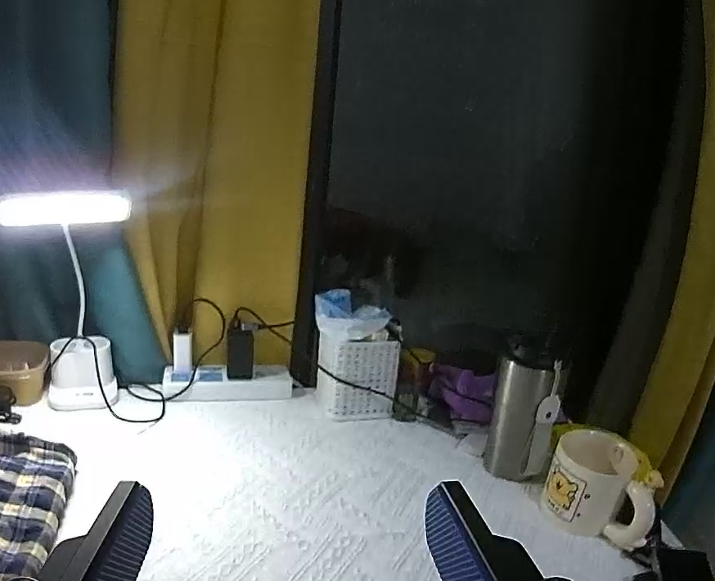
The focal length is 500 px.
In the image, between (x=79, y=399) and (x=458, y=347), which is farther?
(x=458, y=347)

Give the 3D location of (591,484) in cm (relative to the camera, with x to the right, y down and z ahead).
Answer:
(24.5, 18.7, 45.1)

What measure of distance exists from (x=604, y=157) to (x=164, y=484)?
2.649 feet

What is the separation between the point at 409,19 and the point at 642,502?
2.223 ft

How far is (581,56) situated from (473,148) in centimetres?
27.1

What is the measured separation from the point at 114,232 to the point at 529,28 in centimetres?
68.3

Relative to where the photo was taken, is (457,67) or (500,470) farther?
(457,67)

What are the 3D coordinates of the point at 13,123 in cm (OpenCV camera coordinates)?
(-43.4, -23.9, 52.6)

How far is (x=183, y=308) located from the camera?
713 mm

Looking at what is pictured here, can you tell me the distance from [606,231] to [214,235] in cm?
62.9

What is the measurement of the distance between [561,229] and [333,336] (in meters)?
0.423

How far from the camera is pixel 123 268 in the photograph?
596 millimetres

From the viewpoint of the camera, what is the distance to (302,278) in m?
0.702

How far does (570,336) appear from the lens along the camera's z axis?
32.53 inches

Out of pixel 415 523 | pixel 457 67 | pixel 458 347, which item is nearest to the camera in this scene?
pixel 415 523

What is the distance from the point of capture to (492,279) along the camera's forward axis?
0.780 m

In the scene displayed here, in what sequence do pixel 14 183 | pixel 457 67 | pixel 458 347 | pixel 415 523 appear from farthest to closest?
1. pixel 458 347
2. pixel 457 67
3. pixel 14 183
4. pixel 415 523

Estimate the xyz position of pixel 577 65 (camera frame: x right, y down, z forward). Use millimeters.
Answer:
(369, -379, 723)

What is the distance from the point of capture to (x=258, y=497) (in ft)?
1.604

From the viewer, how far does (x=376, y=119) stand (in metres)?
0.693

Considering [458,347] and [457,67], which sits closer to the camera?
[457,67]

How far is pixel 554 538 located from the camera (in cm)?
46.1

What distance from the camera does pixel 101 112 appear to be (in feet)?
1.674
